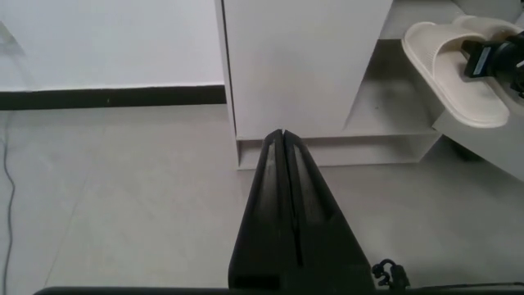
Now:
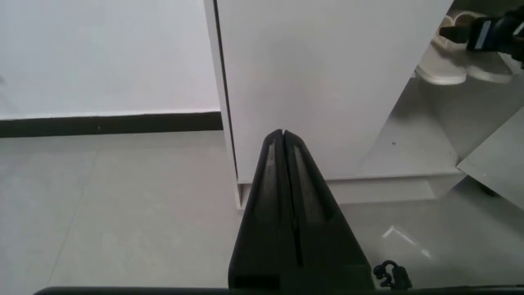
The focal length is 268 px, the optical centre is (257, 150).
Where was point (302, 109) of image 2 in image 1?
[292, 61]
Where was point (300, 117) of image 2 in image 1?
[291, 69]
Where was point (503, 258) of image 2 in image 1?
[473, 209]
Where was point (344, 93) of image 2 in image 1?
[327, 45]
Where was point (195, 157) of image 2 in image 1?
[197, 126]
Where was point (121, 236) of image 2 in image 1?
[132, 193]
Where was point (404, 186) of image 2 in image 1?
[387, 149]
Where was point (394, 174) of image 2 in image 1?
[375, 132]
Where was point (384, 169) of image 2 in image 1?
[367, 127]
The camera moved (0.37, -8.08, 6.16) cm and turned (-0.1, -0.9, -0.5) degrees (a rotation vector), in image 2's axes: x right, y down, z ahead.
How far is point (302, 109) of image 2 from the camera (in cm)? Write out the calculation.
Same point in image 1: (292, 61)
Lens distortion: small
Corrected for the turn = (292, 61) rotated by (0.1, 0.9, 0.5) degrees = (297, 61)
Shift in y = 61 − 109 = -48 px
Pixels from centre = 61 − 150 = -89 px
Depth = (focal length × move down − pixels from centre × move ahead) / shift = (268 × (-8.08) − (-89) × 6.16) / (-48) = (-2165.44 − (-548.24)) / (-48) = -1617.2 / (-48) = 33.7 cm
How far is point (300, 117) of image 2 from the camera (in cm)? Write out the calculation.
Same point in image 1: (291, 69)
Lens distortion: small
Corrected for the turn = (291, 69) rotated by (0.1, 0.9, 0.5) degrees = (296, 69)
Shift in y = 69 − 117 = -48 px
Pixels from centre = 69 − 150 = -81 px
Depth = (focal length × move down − pixels from centre × move ahead) / shift = (268 × (-8.08) − (-81) × 6.16) / (-48) = (-2165.44 − (-498.96)) / (-48) = -1666.48 / (-48) = 34.7 cm
